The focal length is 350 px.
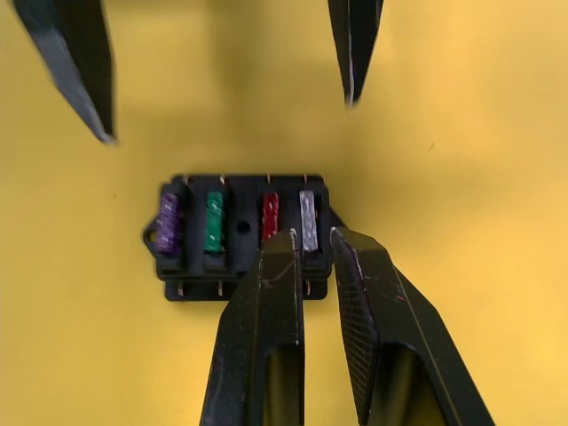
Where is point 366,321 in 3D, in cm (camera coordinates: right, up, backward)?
(1.5, -2.0, -6.2)

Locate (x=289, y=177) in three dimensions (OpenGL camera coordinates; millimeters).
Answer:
(2, 14, -144)

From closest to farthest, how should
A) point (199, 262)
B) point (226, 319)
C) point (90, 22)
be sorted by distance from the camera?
1. point (226, 319)
2. point (90, 22)
3. point (199, 262)

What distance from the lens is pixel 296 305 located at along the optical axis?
64 millimetres

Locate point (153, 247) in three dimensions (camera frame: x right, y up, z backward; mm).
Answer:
(-50, -14, -135)

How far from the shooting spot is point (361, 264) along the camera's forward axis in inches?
2.85

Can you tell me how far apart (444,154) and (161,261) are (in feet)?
0.421

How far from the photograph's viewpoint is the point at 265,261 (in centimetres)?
7.6

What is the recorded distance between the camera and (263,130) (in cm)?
15.4

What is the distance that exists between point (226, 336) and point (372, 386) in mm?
28

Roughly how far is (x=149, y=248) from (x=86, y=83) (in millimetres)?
63

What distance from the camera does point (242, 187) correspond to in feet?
0.457

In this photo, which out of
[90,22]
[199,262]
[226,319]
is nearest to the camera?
[226,319]

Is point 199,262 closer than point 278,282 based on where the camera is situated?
No

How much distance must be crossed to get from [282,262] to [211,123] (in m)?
0.098

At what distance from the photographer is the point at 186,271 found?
0.428 ft

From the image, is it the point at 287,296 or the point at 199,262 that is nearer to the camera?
the point at 287,296

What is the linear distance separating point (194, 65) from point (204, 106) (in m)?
0.021

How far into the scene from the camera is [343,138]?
0.506 feet

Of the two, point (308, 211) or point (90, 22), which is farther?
point (308, 211)

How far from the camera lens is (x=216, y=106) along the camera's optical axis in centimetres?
15.5

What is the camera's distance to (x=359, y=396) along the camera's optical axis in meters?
0.067
